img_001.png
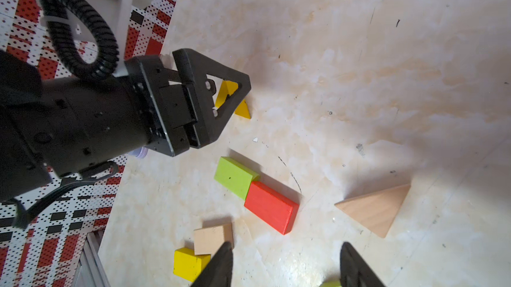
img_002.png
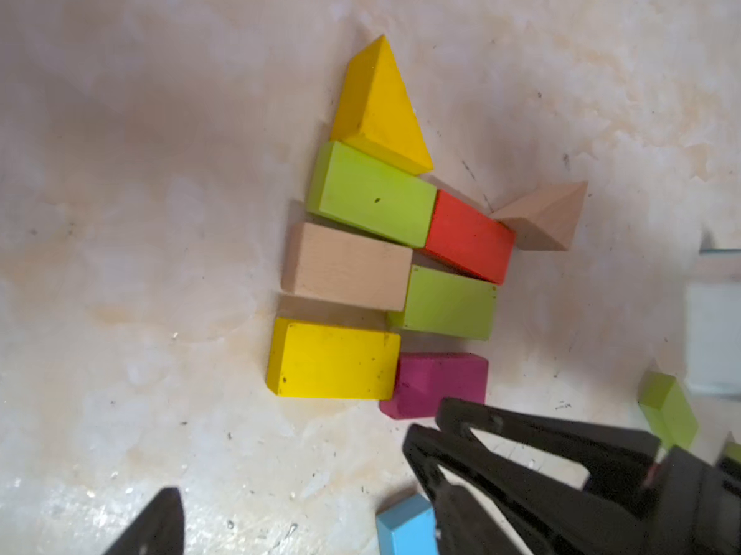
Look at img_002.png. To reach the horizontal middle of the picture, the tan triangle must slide left.
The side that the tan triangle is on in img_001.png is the right.
